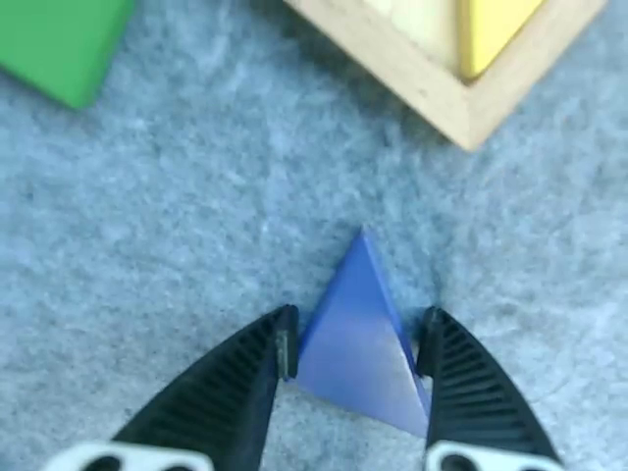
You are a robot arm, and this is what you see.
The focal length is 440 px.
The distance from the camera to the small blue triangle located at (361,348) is 11.2 cm.
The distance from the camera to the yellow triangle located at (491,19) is 8.3 cm.
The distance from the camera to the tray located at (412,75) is 8.7 cm.
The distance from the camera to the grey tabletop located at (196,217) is 10.9 cm.
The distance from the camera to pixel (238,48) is 9.4 cm.
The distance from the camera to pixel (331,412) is 13.1 cm.
